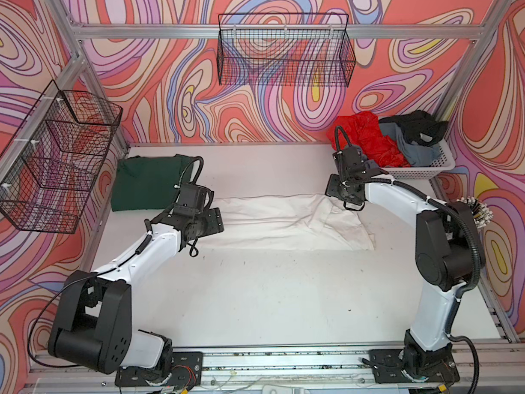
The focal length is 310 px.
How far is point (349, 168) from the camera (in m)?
0.79
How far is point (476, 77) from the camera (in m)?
1.00
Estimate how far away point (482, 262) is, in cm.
53.0
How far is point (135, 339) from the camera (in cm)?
54.0
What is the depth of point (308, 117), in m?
1.21
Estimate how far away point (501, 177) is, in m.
0.88
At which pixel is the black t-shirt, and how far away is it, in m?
(420, 128), 1.135 m
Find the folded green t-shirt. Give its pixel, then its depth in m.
(135, 186), 1.087 m
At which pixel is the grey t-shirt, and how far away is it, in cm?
(416, 154), 107.6 cm
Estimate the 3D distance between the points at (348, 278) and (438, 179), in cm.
58.0
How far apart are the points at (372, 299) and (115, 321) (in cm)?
67.4
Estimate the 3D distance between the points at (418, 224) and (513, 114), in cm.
55.7
